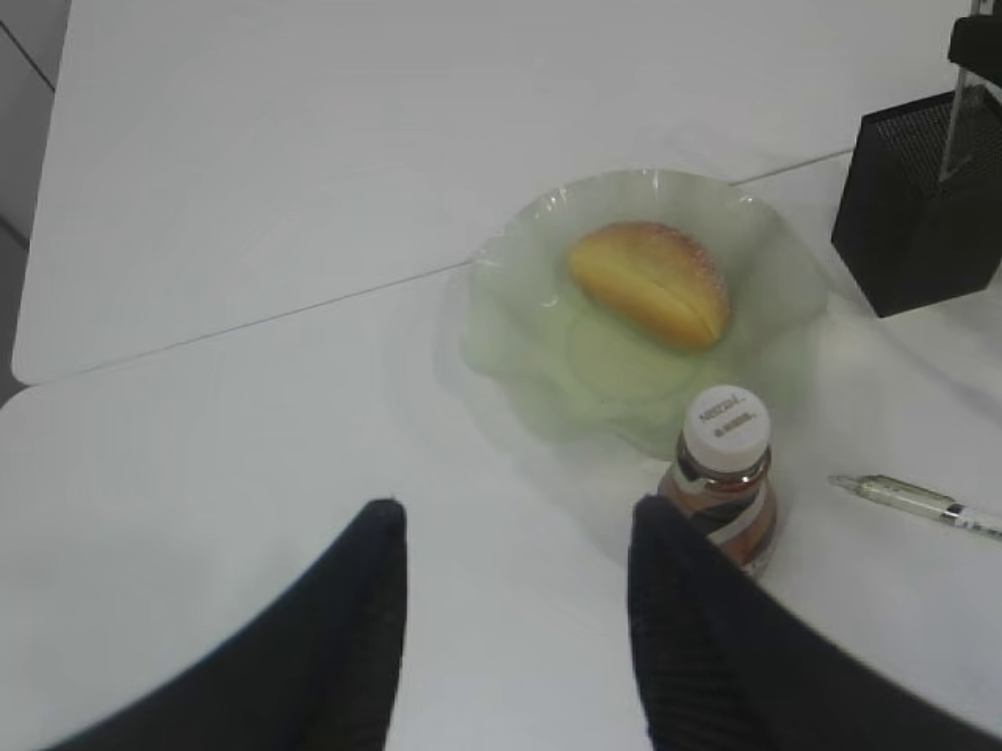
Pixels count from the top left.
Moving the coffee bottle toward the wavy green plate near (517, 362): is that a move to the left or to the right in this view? Left.
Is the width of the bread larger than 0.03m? Yes.
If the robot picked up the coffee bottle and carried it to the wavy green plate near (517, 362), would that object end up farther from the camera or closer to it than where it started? Farther.
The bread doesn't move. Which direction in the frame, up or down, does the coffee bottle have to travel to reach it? Up.
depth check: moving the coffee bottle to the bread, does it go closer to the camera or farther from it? Farther.
